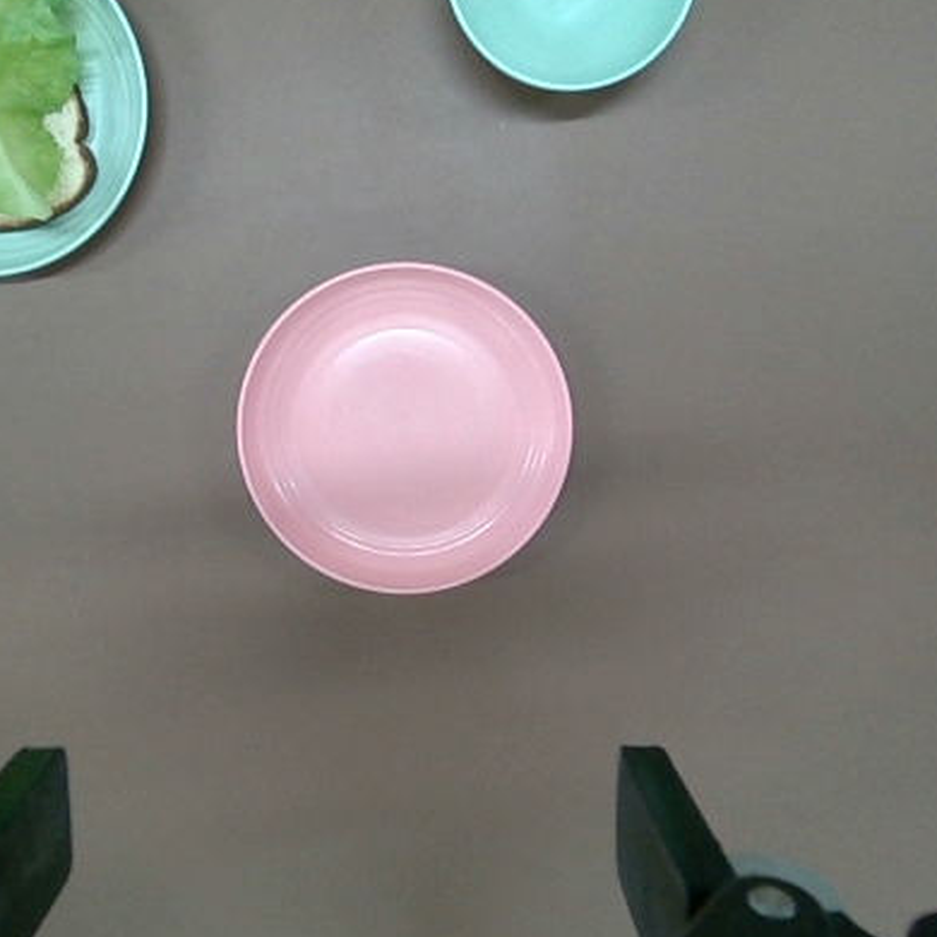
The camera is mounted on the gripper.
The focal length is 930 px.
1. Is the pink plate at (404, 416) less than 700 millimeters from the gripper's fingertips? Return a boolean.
true
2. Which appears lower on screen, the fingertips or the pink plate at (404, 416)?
the fingertips
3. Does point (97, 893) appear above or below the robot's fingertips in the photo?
below
